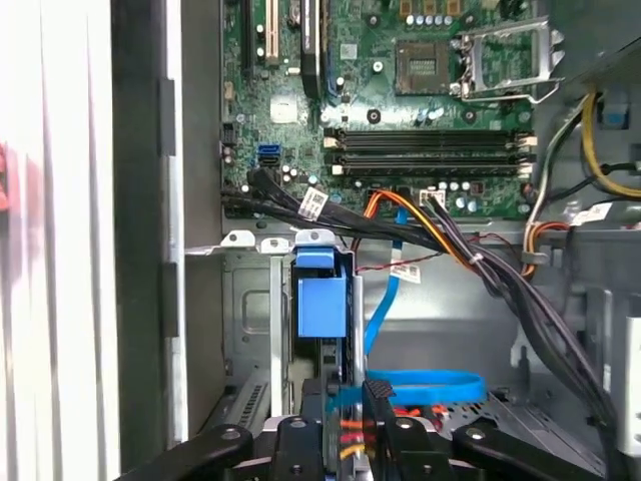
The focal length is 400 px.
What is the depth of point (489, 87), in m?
0.309
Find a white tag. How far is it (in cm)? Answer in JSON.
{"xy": [312, 204], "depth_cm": 24.6}
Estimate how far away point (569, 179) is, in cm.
31.9
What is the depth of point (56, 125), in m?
0.338
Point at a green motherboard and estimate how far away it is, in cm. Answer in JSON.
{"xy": [382, 122], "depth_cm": 31.4}
